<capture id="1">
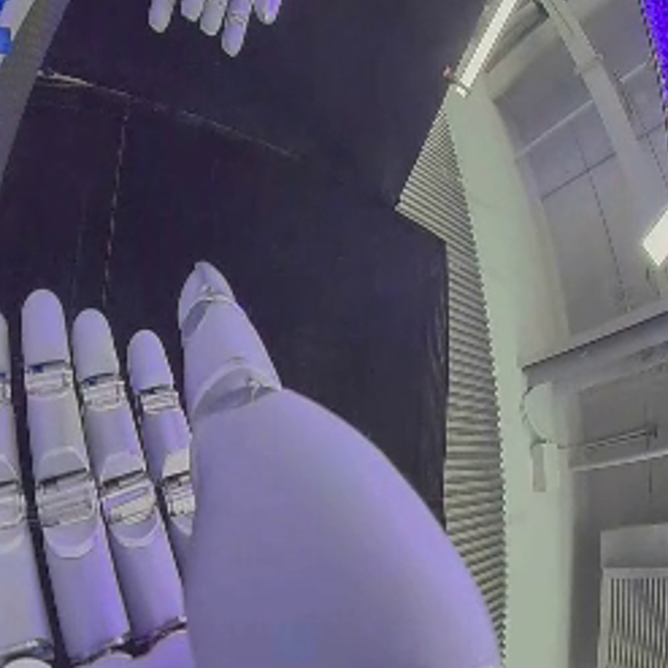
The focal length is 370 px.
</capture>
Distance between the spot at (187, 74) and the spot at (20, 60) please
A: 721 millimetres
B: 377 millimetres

A

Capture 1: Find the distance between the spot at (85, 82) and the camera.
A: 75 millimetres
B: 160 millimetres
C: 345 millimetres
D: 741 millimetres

D

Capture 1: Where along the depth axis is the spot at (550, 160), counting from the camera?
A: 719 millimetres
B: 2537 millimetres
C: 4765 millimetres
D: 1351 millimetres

B

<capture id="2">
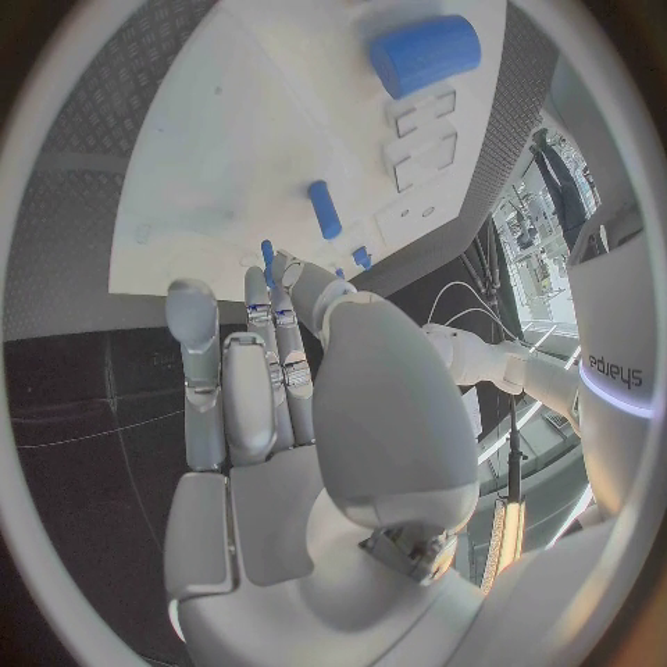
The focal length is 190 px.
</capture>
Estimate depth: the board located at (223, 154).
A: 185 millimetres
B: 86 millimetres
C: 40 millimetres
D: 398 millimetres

B

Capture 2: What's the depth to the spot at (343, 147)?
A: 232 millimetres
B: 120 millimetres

B

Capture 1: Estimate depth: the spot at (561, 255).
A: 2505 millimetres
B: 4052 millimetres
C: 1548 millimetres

A

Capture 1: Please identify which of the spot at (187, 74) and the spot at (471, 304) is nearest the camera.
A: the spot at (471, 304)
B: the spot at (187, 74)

B

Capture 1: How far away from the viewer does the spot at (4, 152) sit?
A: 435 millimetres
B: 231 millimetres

B

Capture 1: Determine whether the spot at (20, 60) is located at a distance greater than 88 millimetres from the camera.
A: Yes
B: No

A

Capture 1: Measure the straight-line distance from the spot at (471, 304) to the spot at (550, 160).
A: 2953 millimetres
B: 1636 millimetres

B

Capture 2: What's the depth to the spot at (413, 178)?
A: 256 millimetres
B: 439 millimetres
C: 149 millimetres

C

